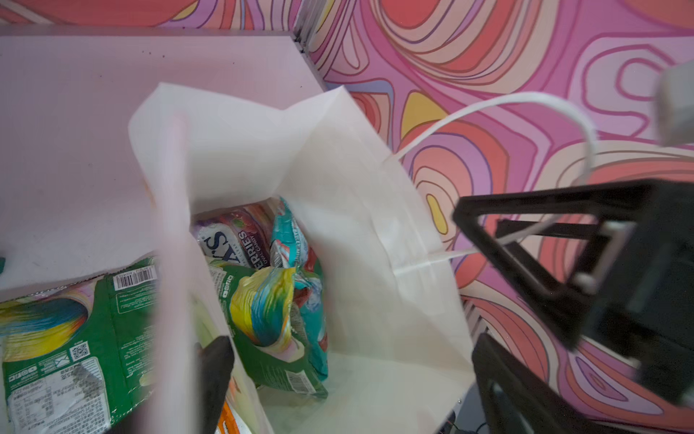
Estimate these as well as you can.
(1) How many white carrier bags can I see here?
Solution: There is one white bag.
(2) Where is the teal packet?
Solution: It is inside the white bag, next to a green packet.
(3) Determine the distance from point (252, 317) to the spot located at (270, 322).
Solution: roughly 0.6 inches
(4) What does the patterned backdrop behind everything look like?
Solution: It is covered in swirling shapes in pink, orange, yellow and white.
(5) depth of the purple packet located at (232, 240)
Solution: roughly 10.4 inches
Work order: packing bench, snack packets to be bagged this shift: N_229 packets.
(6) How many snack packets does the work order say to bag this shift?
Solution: N_229 packets
